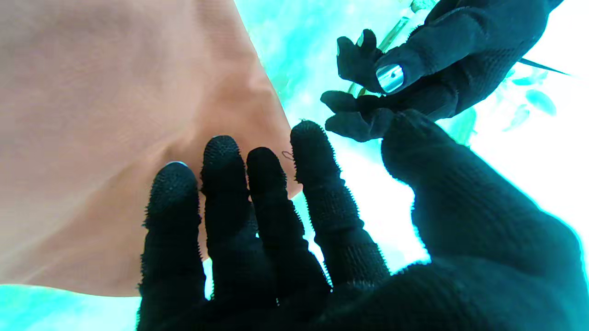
closest between the spot at pixel (517, 48) and the spot at pixel (561, 196): The spot at pixel (517, 48).
sensor-to-spot at pixel (79, 268) distance: 15.2 cm.
camera range to the spot at pixel (147, 244): 9.3 cm.
depth separation the spot at pixel (256, 46) to the spot at pixel (476, 120): 53.8 cm.
d(the spot at pixel (180, 180), the spot at pixel (79, 268)): 12.0 cm.
distance between the spot at pixel (256, 46) and the spot at pixel (476, 120): 78.3 cm.
the spot at pixel (180, 180) depth: 9.5 cm.
